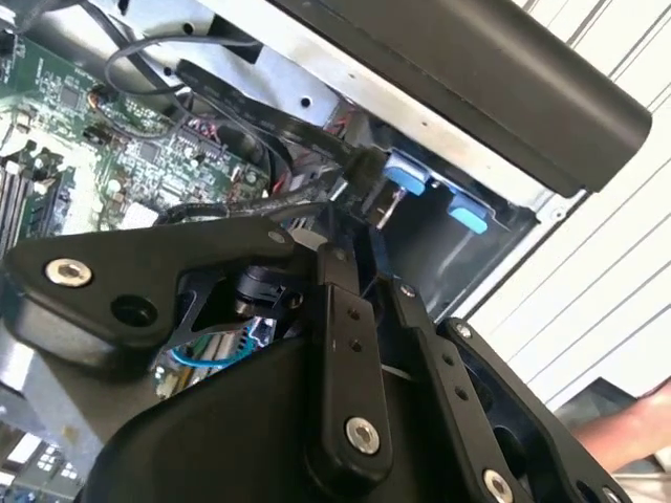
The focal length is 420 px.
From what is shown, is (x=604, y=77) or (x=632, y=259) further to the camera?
(x=632, y=259)

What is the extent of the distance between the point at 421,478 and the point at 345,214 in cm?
10.1

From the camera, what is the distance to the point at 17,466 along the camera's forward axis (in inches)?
13.34

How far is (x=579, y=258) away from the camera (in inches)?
13.83

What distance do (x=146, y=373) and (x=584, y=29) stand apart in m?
0.320

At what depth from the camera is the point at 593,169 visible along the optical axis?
5.46 inches

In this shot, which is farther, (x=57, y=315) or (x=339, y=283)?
(x=339, y=283)

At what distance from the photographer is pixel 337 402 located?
6.8 centimetres

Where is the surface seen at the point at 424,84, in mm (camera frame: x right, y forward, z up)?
(28, 129, 51)

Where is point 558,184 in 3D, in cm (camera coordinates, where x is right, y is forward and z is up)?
(7.8, 14.3, 2.3)

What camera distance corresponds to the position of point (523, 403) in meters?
0.097

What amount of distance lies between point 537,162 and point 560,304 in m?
0.285

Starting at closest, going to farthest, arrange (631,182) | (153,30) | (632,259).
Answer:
(153,30), (631,182), (632,259)

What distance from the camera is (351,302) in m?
0.097

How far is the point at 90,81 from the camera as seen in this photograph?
276mm

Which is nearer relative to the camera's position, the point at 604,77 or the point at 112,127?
the point at 604,77

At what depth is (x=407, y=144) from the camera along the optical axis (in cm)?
15.3

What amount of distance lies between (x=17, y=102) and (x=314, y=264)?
293 mm

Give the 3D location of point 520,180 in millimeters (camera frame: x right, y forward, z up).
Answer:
(65, 144, 24)

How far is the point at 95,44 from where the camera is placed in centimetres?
27.5

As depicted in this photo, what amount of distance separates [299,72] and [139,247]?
141 millimetres

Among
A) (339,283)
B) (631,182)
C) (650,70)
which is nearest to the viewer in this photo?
(339,283)

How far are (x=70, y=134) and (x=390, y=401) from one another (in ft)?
1.019
